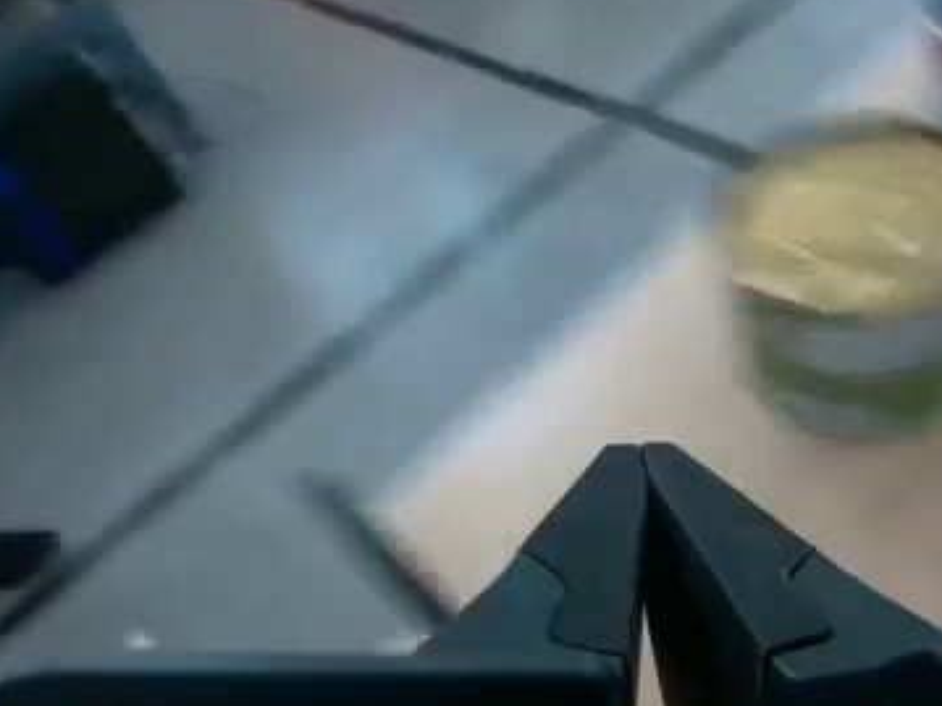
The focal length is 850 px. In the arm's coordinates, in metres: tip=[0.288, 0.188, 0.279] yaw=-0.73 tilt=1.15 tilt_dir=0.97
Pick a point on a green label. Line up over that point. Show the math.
Green label: at (880, 400)
Where the gripper would land: below the picture
Error right in the picture ≈ 0.065 m
Error up in the picture ≈ 0.183 m
Picture right, in the arm's axes = (cos(yaw), sin(yaw)) = (cos(-0.73), sin(-0.73)) = (0.745, -0.667)
Picture up, in the arm's axes = (-sin(yaw), cos(yaw)) = (0.667, 0.745)
Move = error right * picture right + error up * picture up = 0.065 * (0.745, -0.667) + 0.183 * (0.667, 0.745) = (0.170, 0.093) m
New position = tip + move = (0.288, 0.188) + (0.170, 0.093) = (0.458, 0.281) m
Length of the move = sqrt(0.170^2 + 0.093^2) = 0.194 m
Lined up before the move (within 0.02 m)? 0.194 >= 0.02, so no
